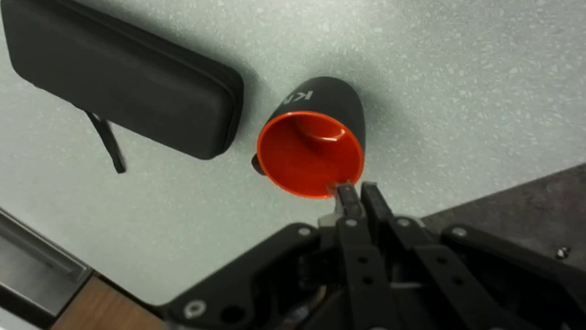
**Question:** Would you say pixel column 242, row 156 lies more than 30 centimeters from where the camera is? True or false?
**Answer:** true

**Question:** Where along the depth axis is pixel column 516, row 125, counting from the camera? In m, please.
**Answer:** 0.301 meters

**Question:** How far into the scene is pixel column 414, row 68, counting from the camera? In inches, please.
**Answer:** 11.5 inches

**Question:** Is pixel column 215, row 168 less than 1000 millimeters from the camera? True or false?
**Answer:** true

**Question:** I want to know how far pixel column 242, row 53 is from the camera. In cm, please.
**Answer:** 32.3 centimeters

